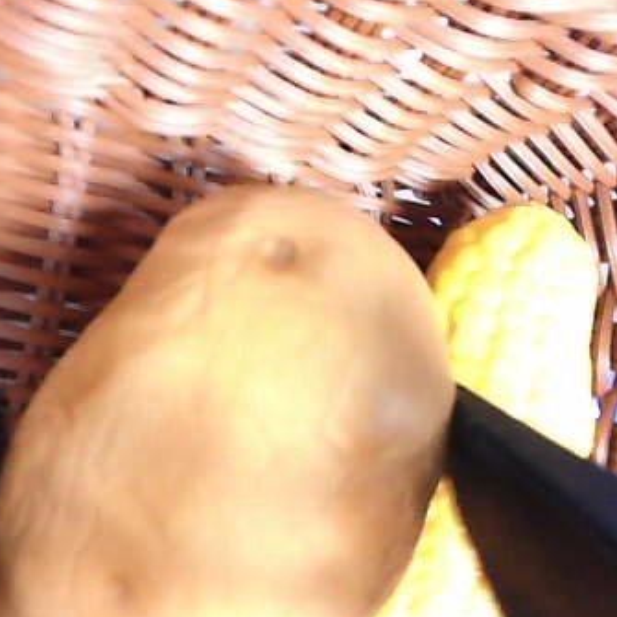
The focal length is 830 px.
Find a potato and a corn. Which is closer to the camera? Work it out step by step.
Potato: pixel (225, 463), depth: about 9.6 cm
Corn: pixel (511, 277), depth: about 16.0 cm
Compare the depths: 9.6 < 16.0
Closer to the camera: potato
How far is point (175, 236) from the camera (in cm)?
11.9
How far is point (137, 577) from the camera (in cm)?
9.3
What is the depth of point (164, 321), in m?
0.104
